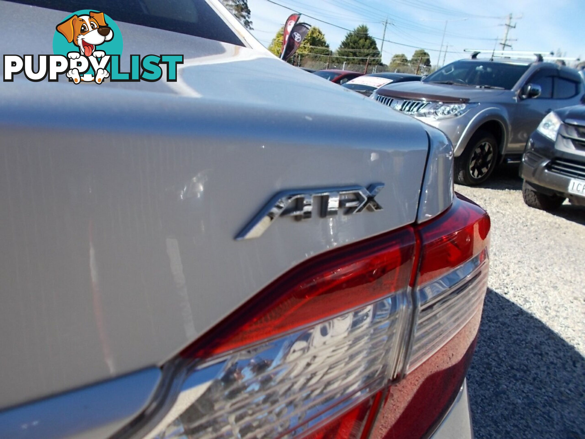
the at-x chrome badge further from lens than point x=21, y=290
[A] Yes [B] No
[A] Yes
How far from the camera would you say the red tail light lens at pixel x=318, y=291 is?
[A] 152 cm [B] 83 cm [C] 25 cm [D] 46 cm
[D] 46 cm
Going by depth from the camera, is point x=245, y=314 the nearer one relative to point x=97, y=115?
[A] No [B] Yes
[A] No
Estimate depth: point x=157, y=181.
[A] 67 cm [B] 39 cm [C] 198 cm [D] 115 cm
[B] 39 cm
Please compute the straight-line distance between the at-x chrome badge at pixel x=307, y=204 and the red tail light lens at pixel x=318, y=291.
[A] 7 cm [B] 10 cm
[A] 7 cm
